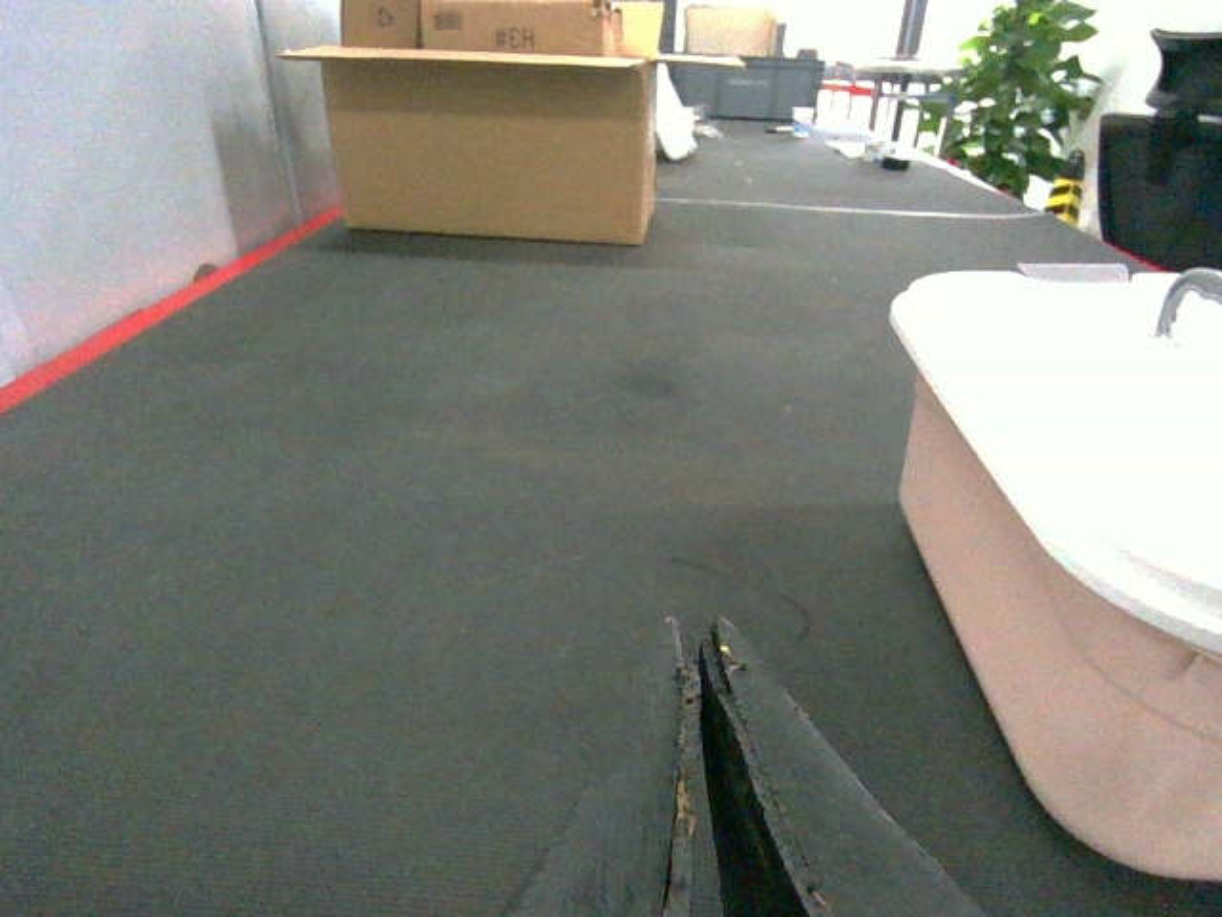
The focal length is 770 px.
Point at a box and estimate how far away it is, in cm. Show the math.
Location: (506, 33)
Edge pixels: (422, 28), (621, 28)
Size in pixels = 621 - 422 = 199 px
True size ≈ 27.3 cm
Depth = focal length · true size / size in pixels = 770 · 27.3 / 199 = 105.6 cm
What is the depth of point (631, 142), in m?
1.059
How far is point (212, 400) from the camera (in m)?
0.662
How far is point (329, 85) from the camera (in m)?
1.050
